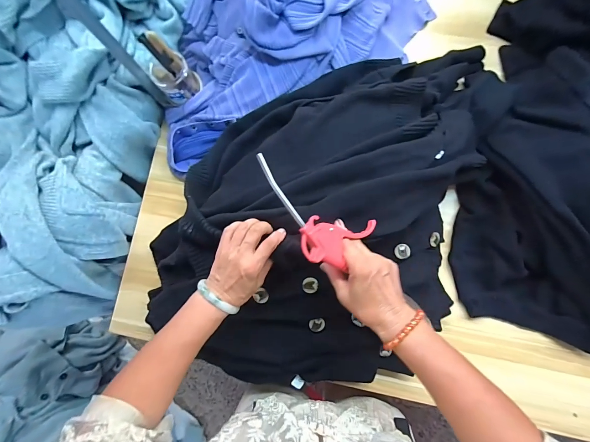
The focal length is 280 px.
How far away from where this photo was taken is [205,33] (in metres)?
0.579

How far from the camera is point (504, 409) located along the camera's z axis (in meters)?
0.298

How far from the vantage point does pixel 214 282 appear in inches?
15.69

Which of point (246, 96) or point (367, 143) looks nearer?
point (367, 143)

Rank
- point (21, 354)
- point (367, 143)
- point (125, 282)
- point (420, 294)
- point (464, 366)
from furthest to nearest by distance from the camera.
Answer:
point (21, 354), point (125, 282), point (420, 294), point (367, 143), point (464, 366)

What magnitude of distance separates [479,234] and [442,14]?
63.6 cm

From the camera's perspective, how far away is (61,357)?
1114mm

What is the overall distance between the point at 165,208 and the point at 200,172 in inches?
4.81

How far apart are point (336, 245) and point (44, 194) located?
53.5 cm

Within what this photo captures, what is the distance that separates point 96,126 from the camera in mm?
545

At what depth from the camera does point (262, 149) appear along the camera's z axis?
46.9cm

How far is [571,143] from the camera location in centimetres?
46.0

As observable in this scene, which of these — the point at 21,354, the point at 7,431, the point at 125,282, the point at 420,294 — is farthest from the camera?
the point at 21,354

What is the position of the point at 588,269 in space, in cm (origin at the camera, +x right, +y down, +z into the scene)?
(49.8, 8.3, 48.1)

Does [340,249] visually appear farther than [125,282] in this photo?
No

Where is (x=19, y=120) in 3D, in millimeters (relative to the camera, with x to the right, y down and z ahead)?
(-549, -199, 566)

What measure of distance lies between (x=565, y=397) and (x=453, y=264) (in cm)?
32.3

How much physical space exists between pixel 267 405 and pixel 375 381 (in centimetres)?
20.9

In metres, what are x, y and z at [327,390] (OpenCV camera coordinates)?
(0.092, 0.476, 0.793)

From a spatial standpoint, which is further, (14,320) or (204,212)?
(14,320)

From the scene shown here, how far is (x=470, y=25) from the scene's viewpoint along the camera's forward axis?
752 millimetres

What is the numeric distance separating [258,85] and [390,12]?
1.152 feet

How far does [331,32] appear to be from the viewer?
0.538 metres
